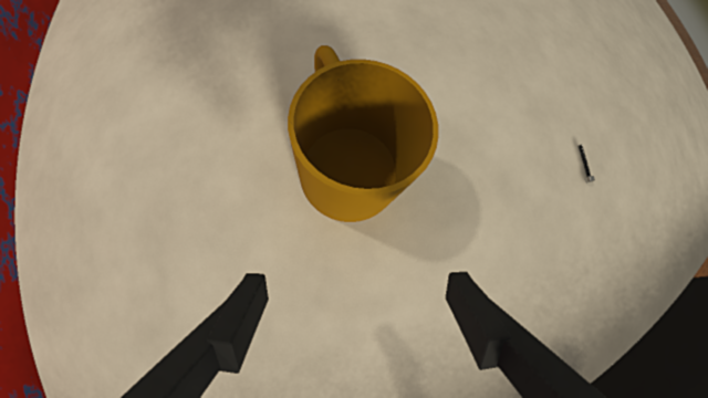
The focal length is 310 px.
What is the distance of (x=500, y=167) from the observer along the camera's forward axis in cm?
25.3

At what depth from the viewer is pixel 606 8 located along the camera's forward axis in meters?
0.359

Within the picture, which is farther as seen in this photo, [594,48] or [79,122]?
[594,48]

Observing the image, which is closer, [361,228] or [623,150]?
[361,228]

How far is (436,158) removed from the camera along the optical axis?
24.8 centimetres

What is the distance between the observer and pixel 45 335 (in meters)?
0.173

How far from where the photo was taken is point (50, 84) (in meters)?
0.225

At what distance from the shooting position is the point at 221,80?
24.4cm

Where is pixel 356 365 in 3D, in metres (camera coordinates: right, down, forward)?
(0.002, 0.123, 0.207)

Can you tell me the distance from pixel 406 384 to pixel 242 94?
27.1cm

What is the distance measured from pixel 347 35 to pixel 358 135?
4.27 inches

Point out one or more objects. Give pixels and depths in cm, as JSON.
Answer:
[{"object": "mug", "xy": [358, 135], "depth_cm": 24.1}, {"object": "bolt", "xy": [585, 165], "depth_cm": 25.9}]

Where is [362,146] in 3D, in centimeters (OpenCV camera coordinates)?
(0.6, -4.1, 23.9)

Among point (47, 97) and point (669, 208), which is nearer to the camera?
point (47, 97)

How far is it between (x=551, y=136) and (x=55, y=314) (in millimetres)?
521

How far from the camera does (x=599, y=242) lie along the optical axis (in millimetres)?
250

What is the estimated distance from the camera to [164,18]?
0.255m

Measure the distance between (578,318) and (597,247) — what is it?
78 mm
